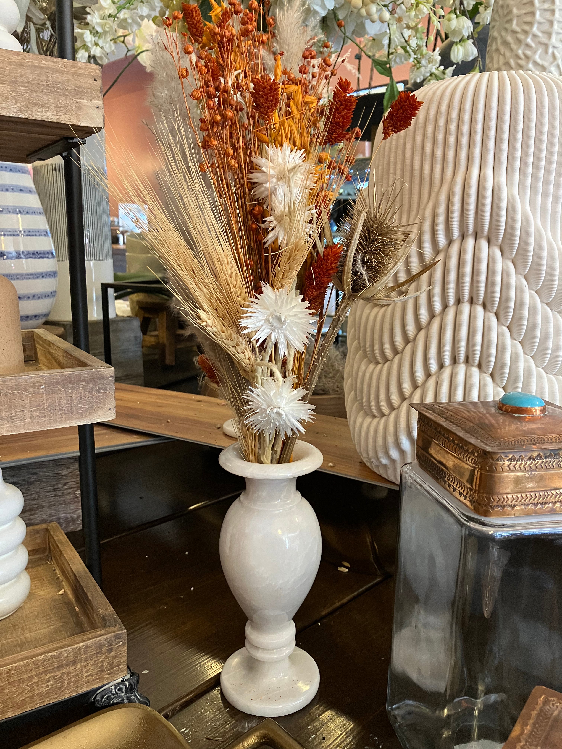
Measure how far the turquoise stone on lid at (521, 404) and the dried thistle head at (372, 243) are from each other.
Roughly 18.2 centimeters in a straight line.
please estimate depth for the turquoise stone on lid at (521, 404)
About 62.6 centimeters.
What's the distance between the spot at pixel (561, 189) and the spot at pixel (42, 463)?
approx 63.5 centimeters
